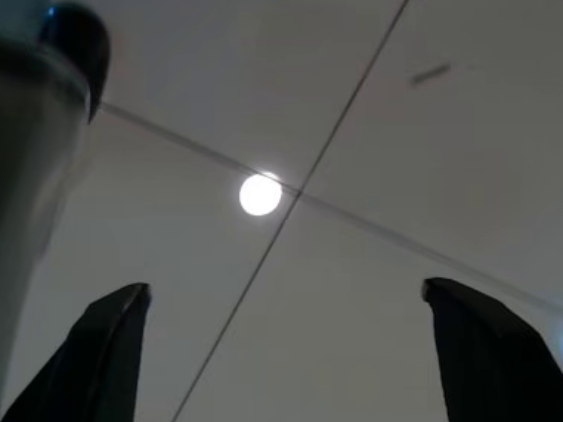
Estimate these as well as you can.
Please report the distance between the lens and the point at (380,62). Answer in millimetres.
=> 622 millimetres
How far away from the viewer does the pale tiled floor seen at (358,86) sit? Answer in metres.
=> 0.628 metres
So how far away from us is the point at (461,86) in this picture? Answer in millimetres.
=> 646 millimetres
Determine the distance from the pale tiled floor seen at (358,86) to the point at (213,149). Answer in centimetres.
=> 16.4 centimetres
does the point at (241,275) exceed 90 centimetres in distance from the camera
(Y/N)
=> N
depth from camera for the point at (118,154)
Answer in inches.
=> 23.8 inches
